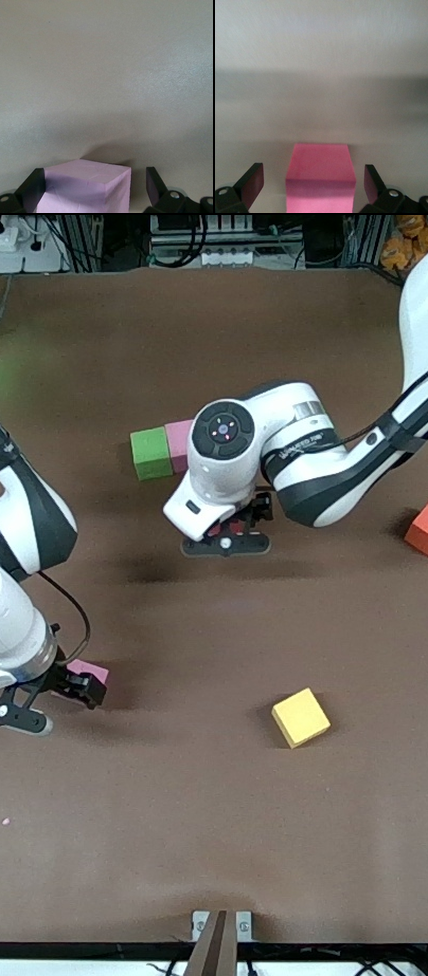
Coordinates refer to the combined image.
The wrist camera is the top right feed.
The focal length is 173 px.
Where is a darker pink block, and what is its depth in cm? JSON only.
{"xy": [319, 178], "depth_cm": 14.3}
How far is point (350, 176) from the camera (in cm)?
14.5
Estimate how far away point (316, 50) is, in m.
0.166
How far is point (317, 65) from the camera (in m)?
0.170
